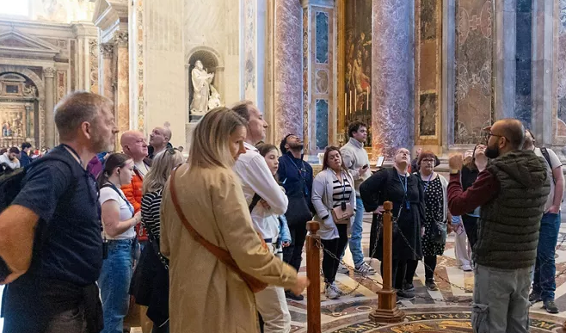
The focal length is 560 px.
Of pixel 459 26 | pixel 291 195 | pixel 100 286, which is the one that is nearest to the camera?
pixel 100 286

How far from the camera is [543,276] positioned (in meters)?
5.78

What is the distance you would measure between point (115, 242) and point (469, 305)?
3.66 metres

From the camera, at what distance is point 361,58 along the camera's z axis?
51.2 ft

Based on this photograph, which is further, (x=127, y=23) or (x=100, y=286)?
(x=127, y=23)

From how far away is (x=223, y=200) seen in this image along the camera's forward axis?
8.22 ft

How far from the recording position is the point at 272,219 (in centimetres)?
393

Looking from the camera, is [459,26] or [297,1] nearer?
[459,26]

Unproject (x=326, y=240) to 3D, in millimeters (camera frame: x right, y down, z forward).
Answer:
(498, 847, 6493)

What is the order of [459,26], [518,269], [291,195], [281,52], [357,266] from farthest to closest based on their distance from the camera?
[281,52] > [459,26] > [357,266] > [291,195] > [518,269]

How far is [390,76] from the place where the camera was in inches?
462

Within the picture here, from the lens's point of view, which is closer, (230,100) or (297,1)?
(297,1)

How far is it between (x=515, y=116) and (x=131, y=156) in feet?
24.6

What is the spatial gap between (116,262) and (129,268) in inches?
4.9

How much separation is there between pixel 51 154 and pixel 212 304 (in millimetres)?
980

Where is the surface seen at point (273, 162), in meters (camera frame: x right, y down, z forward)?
(-0.08, -0.04, 4.63)

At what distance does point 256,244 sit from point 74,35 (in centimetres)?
3285

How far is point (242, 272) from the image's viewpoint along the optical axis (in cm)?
263

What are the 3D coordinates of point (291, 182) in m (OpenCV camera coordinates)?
(0.09, 0.18, 6.24)

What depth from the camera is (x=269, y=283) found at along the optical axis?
2.57 m

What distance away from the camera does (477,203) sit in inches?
135

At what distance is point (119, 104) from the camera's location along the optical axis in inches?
848

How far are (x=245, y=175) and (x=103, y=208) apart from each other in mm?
1262
